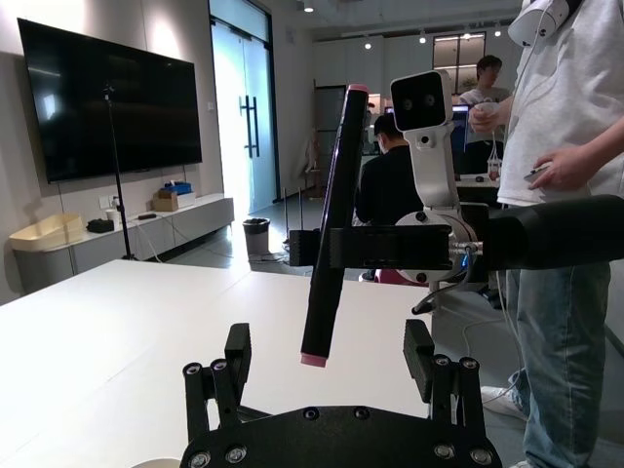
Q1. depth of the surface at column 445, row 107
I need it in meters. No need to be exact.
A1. 0.31 meters

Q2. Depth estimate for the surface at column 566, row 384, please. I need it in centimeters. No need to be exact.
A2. 93 centimeters

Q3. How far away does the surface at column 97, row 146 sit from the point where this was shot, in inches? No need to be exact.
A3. 112 inches

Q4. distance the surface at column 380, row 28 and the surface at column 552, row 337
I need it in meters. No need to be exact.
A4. 6.23 meters

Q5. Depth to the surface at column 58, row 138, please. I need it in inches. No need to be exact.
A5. 102 inches

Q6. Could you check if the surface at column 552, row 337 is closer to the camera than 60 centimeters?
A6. no

